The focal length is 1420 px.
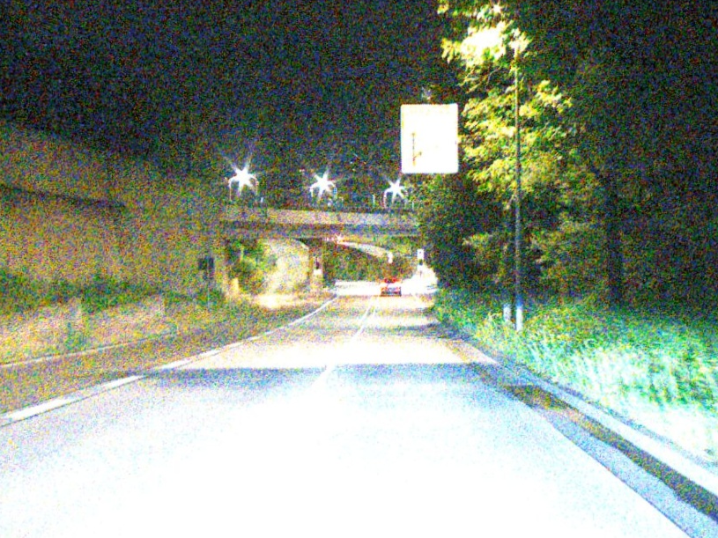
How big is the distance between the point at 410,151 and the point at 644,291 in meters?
14.9

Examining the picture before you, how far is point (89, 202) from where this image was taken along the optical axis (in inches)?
2194

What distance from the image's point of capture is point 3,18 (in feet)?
239

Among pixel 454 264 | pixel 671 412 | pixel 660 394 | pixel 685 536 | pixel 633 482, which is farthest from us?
pixel 454 264

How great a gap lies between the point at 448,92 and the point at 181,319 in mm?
16334

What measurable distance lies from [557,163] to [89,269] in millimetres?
24070

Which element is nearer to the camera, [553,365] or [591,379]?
[591,379]

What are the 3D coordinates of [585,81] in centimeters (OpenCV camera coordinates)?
(276, -217, 1721)

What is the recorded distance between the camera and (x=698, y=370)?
761 inches

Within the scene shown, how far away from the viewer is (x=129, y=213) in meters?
62.3

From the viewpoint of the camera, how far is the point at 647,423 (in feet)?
48.6

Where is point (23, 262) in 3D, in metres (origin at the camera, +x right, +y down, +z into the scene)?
(-10.64, -0.18, 45.78)

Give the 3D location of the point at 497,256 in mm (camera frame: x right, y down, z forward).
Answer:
(4224, -368, 43145)

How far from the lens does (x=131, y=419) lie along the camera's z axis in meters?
17.6

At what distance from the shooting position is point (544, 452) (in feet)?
45.9

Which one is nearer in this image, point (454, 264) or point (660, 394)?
point (660, 394)

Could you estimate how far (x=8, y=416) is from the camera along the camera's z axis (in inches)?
707

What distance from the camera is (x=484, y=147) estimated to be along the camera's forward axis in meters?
48.0

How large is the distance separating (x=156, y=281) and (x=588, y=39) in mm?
50816

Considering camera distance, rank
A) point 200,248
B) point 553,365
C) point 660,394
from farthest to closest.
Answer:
1. point 200,248
2. point 553,365
3. point 660,394

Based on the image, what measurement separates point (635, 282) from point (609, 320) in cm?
161

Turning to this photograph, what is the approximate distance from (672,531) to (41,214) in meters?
41.1

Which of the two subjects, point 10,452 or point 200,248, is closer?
point 10,452
